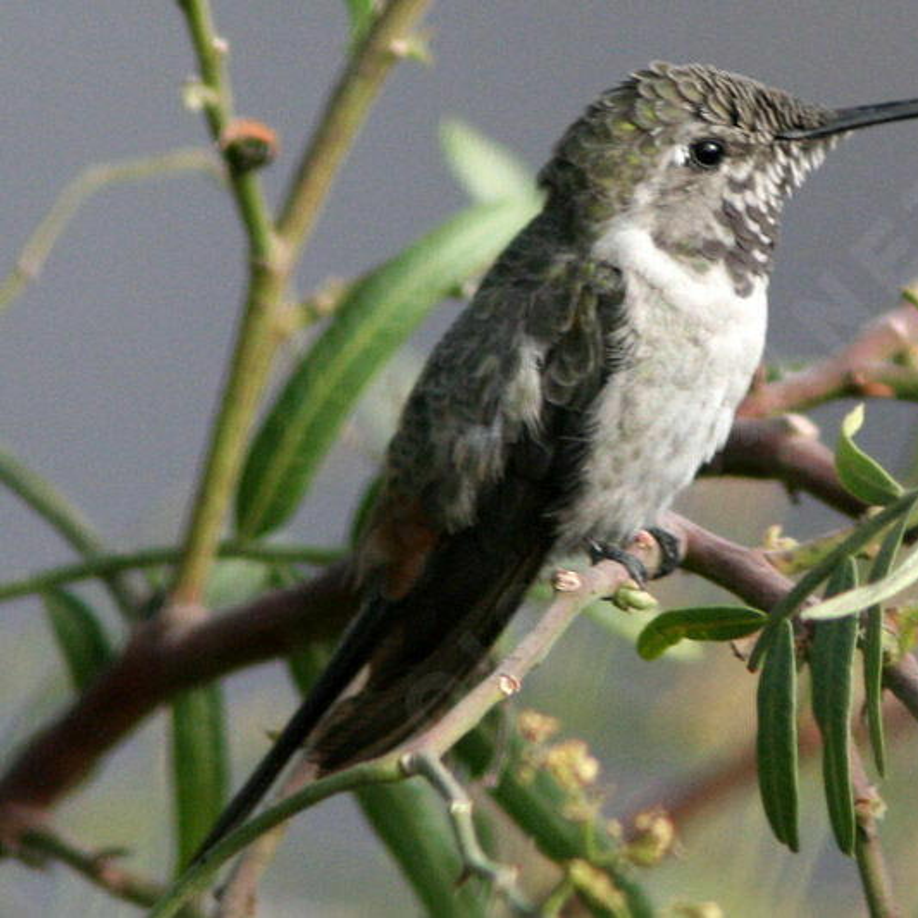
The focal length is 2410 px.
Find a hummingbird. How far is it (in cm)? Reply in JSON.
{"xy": [577, 386], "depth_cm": 18.6}
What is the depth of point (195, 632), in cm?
18.0
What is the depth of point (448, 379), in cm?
18.7
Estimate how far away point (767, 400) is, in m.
0.185
